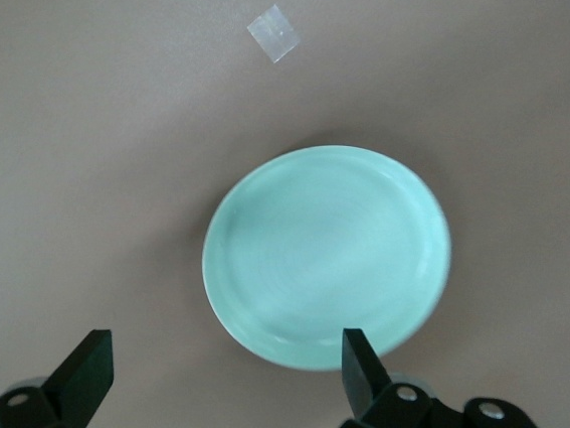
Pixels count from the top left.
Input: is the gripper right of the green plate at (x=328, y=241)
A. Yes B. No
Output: B. No
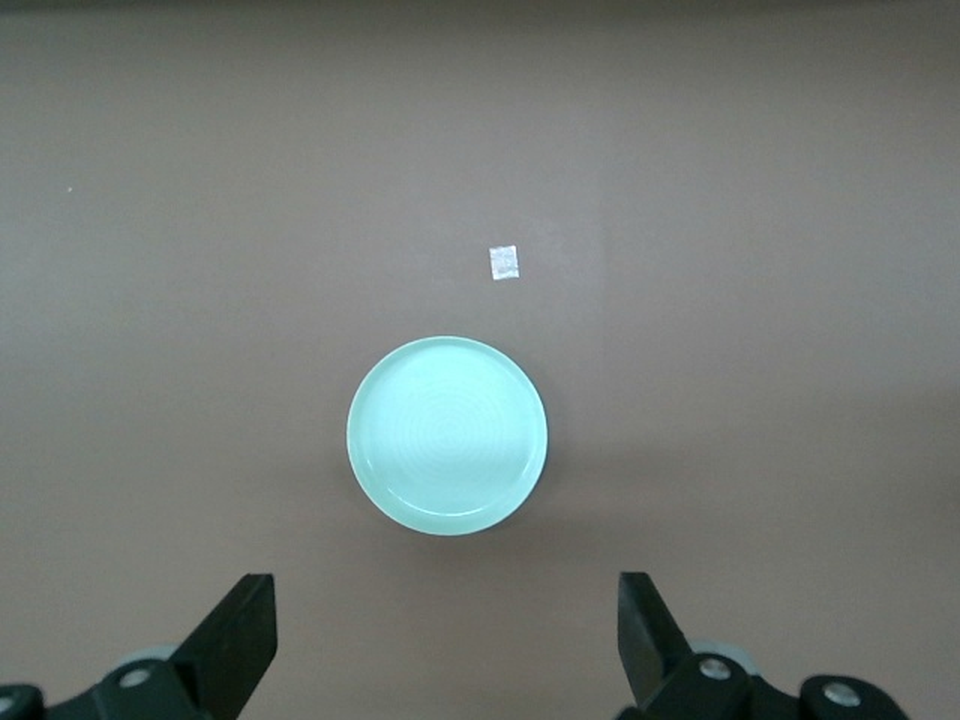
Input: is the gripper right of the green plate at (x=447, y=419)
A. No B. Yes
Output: B. Yes
